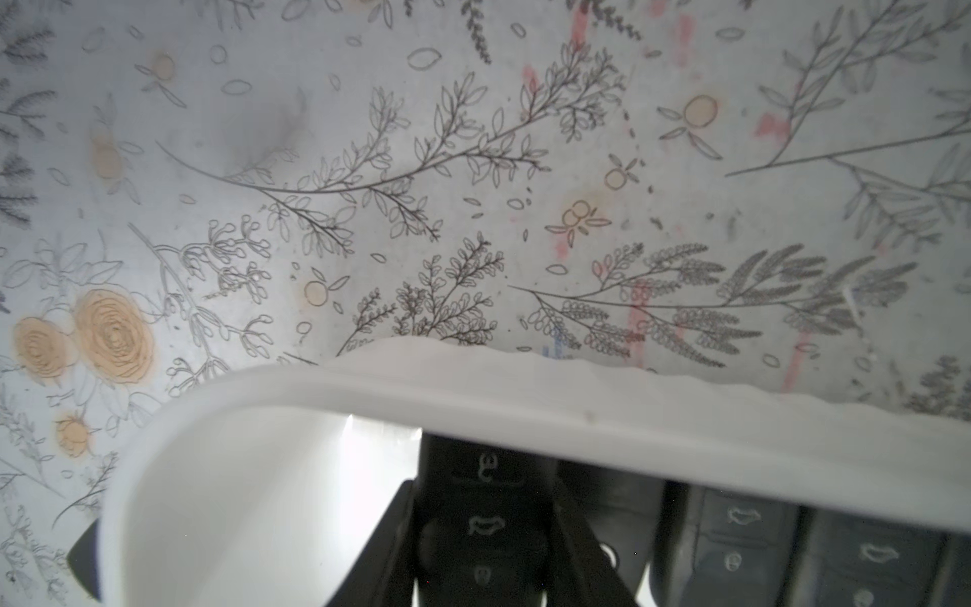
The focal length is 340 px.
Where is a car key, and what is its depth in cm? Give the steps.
Location: (484, 525)
Edges: (416, 519), (548, 530)
Size in pixels = sqrt((548 - 416)^2 + (530 - 519)^2) = 132 px
Actual size: about 2.9 cm
Depth = focal length * actual size / size in pixels = 340 * 2.9 / 132 = 7.5 cm
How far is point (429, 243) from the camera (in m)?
0.116
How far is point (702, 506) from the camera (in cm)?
9.8
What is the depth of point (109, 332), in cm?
14.3
